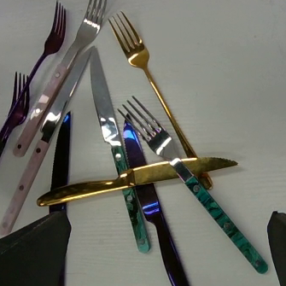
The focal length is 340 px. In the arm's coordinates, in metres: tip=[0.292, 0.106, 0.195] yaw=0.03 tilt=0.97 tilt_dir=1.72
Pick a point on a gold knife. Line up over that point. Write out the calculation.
Gold knife: at (135, 178)
Spot straight below the gripper: (204, 213)
Gap right in the image ≈ -0.069 m
Gap up in the image ≈ 0.036 m
Image right, in the arm's axes = (cos(yaw), sin(yaw)) = (cos(0.03), sin(0.03)) = (1.000, 0.030)
Image up, in the arm's axes = (-sin(yaw), cos(yaw)) = (-0.030, 1.000)
Move = gap right * image right + gap up * image up = -0.069 * (1.000, 0.030) + 0.036 * (-0.030, 1.000) = (-0.070, 0.034) m
Target = tip + move = (0.292, 0.106) + (-0.070, 0.034) = (0.222, 0.140) m
Length of the move = sqrt((-0.070)^2 + 0.034^2) = 0.078 m
Already lined up (within 0.02 m)? 0.078 >= 0.02, so no
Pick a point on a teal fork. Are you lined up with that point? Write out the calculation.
Teal fork: at (190, 178)
Spot straight below the gripper: (204, 213)
Gap right in the image ≈ -0.012 m
Gap up in the image ≈ 0.034 m
Image right, in the arm's axes = (cos(yaw), sin(yaw)) = (cos(0.03), sin(0.03)) = (1.000, 0.030)
Image up, in the arm's axes = (-sin(yaw), cos(yaw)) = (-0.030, 1.000)
Move = gap right * image right + gap up * image up = -0.012 * (1.000, 0.030) + 0.034 * (-0.030, 1.000) = (-0.013, 0.034) m
Target = tip + move = (0.292, 0.106) + (-0.013, 0.034) = (0.279, 0.140) m
Length of the move = sqrt((-0.013)^2 + 0.034^2) = 0.036 m
Lined up (within 0.02 m)? 0.036 >= 0.02, so no
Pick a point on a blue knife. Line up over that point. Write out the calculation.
Blue knife: at (160, 242)
Spot straight below the gripper: (204, 213)
Gap right in the image ≈ -0.044 m
Gap up in the image ≈ -0.029 m
Image right, in the arm's axes = (cos(yaw), sin(yaw)) = (cos(0.03), sin(0.03)) = (1.000, 0.030)
Image up, in the arm's axes = (-sin(yaw), cos(yaw)) = (-0.030, 1.000)
Move = gap right * image right + gap up * image up = -0.044 * (1.000, 0.030) + (-0.029) * (-0.030, 1.000) = (-0.043, -0.030) m
Target = tip + move = (0.292, 0.106) + (-0.043, -0.030) = (0.249, 0.076) m
Length of the move = sqrt((-0.043)^2 + (-0.030)^2) = 0.052 m
Already lined up (within 0.02 m)? 0.052 >= 0.02, so no
